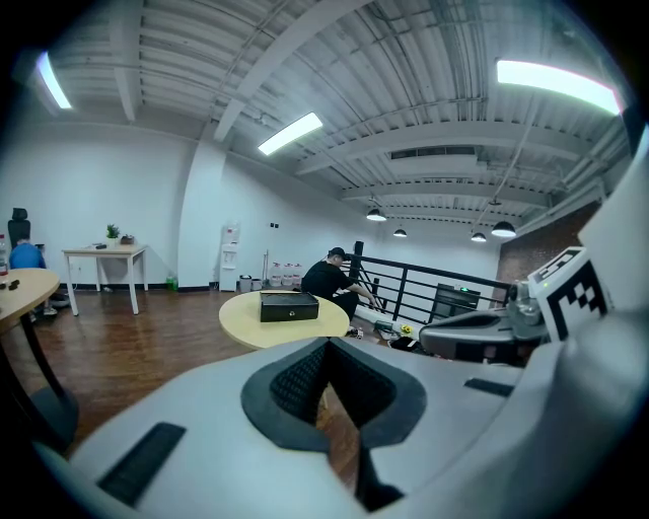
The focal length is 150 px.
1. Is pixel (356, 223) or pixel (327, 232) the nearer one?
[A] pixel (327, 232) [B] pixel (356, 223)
A
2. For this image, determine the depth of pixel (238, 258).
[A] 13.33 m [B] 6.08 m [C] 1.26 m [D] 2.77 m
D
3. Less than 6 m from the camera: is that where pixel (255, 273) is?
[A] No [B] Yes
B
